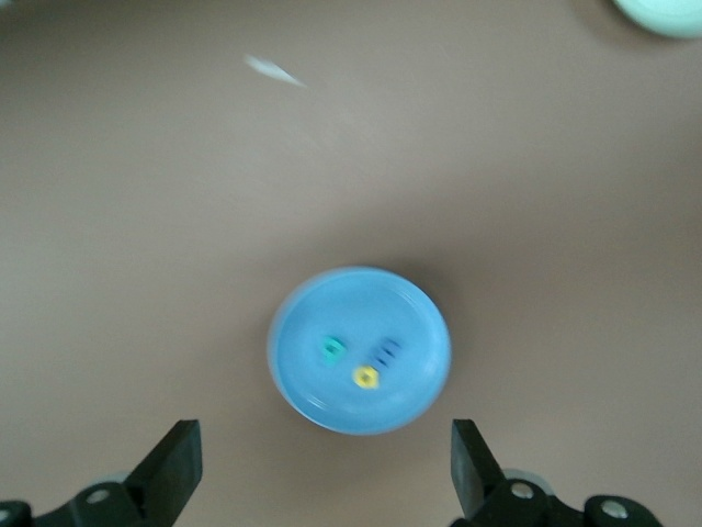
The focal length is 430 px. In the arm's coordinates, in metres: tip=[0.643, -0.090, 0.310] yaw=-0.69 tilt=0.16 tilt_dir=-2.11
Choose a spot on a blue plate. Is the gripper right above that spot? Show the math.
Blue plate: pixel (359, 345)
Spot straight below the gripper: (338, 255)
Error right in the image ≈ 0.021 m
Error up in the image ≈ -0.106 m
Image right, in the arm's axes = (cos(yaw), sin(yaw)) = (cos(-0.69), sin(-0.69)) = (0.771, -0.637)
Image up, in the arm's axes = (-sin(yaw), cos(yaw)) = (0.637, 0.771)
Move = error right * image right + error up * image up = 0.021 * (0.771, -0.637) + (-0.106) * (0.637, 0.771) = (-0.051, -0.095) m
Target = tip + move = (0.643, -0.090) + (-0.051, -0.095) = (0.592, -0.185) m
Distance to move = sqrt((-0.051)^2 + (-0.095)^2) = 0.108 m
Lined up (within 0.02 m)? 0.108 >= 0.02, so no
